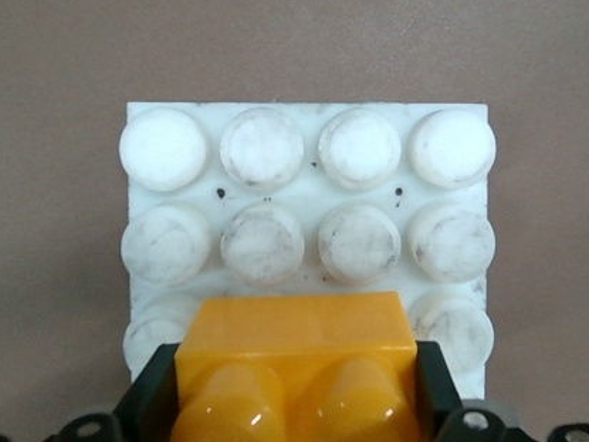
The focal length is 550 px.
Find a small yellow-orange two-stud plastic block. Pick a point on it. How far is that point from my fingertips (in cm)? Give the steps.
Where the fingertips would meet: at (300, 366), depth ≈ 16.4 cm
Small yellow-orange two-stud plastic block: at (281, 375), depth ≈ 14.0 cm
Ahead = object depth − fingertip depth = 14.0 − 16.4 = -2.4 cm
Right of the fingertips ≈ -0.3 cm
Down from the fingertips ≈ -0.7 cm
Straight-line distance = √(ahead² + right² + down²) = √((-2.4)² + (-0.3)² + (-0.7)²) = 2.5 cm
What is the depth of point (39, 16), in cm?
19.2
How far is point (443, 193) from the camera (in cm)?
18.1
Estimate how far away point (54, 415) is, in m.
0.20
